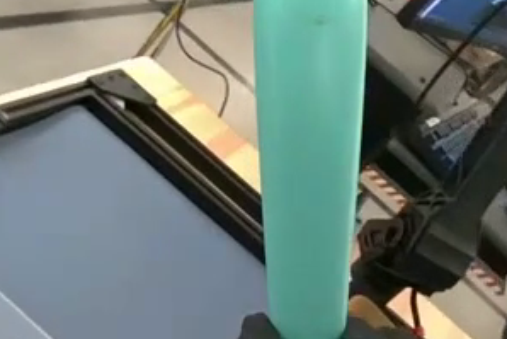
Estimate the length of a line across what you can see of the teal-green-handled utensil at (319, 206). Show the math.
Physical size ≈ 1.4 cm
Opposite edges: (262, 206), (354, 206)
Size in the image = 354 - 262 = 92 px
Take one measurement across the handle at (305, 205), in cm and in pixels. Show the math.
Physical size ≈ 1.4 cm
Opposite edges: (262, 205), (354, 205)
Size in the image = 354 - 262 = 92 px
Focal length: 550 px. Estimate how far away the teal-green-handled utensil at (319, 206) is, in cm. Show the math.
Depth = focal length * physical size / size in the image = 550 * 1.4 / 92 = 8.4 cm
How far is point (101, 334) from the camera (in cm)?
42.9
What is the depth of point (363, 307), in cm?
55.3
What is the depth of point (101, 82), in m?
0.624
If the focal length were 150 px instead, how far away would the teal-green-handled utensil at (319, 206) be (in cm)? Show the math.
Depth = focal length * physical size / size in the image = 150 * 1.4 / 92 = 2.3 cm
